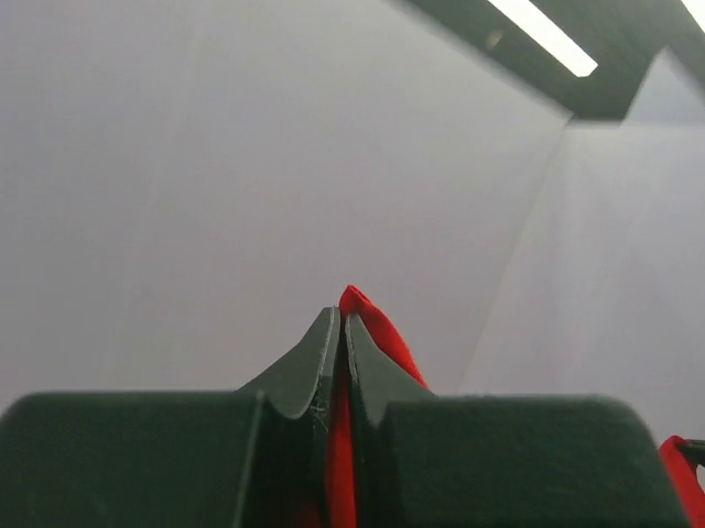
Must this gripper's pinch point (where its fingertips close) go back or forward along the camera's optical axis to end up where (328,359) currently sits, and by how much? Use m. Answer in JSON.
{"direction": "back", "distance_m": 0.050}

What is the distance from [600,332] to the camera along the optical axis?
0.860 m

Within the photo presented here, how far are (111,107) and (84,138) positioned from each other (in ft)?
0.191

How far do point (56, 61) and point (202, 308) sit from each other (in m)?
0.410

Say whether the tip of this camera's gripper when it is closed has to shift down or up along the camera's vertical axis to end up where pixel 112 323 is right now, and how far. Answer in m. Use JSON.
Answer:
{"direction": "down", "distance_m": 0.070}

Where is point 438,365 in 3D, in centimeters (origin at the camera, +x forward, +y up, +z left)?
(106.1, -24.1, -23.4)

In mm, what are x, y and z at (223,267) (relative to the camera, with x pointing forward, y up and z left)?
(740, 0, 207)

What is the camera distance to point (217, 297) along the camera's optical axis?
2.454ft

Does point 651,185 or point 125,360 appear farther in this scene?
point 651,185

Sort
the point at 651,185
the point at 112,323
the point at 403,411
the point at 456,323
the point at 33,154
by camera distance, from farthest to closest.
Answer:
1. the point at 456,323
2. the point at 651,185
3. the point at 112,323
4. the point at 33,154
5. the point at 403,411

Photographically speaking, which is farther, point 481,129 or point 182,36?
point 481,129

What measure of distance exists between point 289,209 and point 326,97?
0.208 metres

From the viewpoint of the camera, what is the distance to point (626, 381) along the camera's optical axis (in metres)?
0.806

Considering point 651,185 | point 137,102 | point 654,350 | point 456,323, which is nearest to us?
point 137,102

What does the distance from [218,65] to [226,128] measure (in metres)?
0.093

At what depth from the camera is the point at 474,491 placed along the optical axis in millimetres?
29

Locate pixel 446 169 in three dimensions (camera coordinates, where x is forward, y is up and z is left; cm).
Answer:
(92.3, 21.0, -22.0)

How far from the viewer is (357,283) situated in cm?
88.2

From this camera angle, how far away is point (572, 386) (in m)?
0.883

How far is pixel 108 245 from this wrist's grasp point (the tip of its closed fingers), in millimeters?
612

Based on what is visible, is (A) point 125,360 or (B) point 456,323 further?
(B) point 456,323

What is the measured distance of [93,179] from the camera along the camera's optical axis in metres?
0.618

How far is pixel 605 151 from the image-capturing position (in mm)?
927

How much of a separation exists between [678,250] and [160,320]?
3.028 ft

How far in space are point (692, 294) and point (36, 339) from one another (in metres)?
1.072

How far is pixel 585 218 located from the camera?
36.73 inches

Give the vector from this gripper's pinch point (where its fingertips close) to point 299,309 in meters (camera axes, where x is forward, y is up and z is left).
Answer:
(0.681, -0.062, 0.084)
